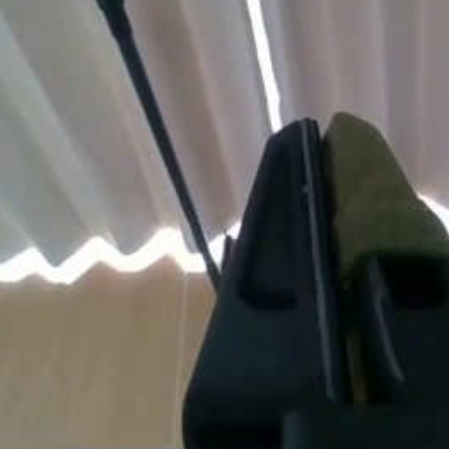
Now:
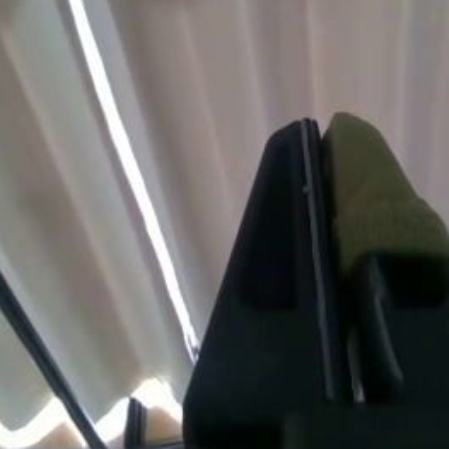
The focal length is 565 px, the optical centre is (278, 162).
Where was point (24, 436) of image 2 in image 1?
[135, 262]
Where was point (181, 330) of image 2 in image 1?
hidden
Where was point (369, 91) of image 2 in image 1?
out of view
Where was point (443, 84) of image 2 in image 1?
out of view
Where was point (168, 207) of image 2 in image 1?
[278, 37]
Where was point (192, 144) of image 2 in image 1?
out of view
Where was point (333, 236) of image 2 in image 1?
on the gripper
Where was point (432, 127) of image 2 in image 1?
out of view
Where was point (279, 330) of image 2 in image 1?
on the gripper
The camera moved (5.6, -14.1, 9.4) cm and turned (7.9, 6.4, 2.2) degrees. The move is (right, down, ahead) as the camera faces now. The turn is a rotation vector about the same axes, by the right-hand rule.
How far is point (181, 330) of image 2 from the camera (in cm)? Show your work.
In image 1: hidden, so can't triangulate
Depth: about 105.2 cm
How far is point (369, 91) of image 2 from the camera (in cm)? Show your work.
In image 1: out of view, so can't triangulate
Depth: about 77.1 cm
